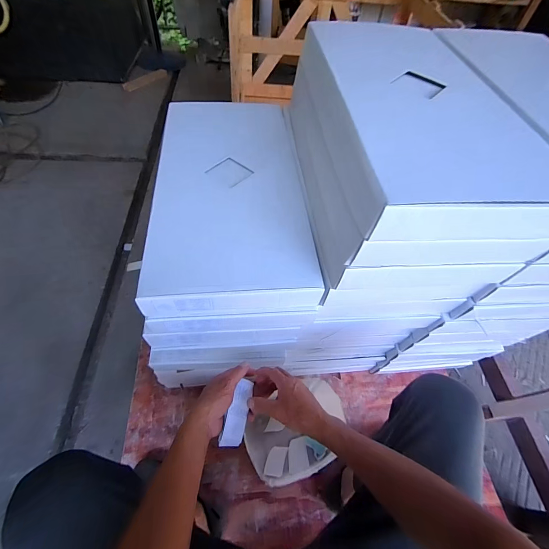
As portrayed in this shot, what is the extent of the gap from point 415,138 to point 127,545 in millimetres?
880

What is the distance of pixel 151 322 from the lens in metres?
0.536

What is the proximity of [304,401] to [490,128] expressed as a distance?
597 millimetres

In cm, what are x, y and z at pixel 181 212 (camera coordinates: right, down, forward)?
(-18.1, -12.1, 57.0)

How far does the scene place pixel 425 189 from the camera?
707mm

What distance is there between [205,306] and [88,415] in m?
0.835

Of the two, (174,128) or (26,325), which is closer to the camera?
(174,128)

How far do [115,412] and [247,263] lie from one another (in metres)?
0.845

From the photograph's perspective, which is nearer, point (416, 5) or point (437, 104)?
point (437, 104)

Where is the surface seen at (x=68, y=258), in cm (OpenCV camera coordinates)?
(-98.0, -7.8, 139.2)

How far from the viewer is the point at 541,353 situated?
130.4 cm

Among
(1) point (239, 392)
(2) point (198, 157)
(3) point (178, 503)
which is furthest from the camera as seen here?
(2) point (198, 157)

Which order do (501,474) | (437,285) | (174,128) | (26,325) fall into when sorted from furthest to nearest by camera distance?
(26,325) > (501,474) > (174,128) > (437,285)

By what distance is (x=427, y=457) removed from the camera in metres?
0.450

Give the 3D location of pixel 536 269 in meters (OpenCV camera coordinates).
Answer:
(0.661, -0.012, 0.740)

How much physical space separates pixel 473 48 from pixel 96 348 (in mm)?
1522

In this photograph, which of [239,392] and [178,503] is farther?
[239,392]

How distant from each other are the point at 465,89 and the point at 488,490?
101.9cm

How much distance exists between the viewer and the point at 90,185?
164.8 centimetres

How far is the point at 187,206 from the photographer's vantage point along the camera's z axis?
0.582 metres

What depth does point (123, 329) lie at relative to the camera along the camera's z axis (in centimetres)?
114.1

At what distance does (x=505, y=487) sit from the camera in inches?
40.38

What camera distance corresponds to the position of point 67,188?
1.606 meters
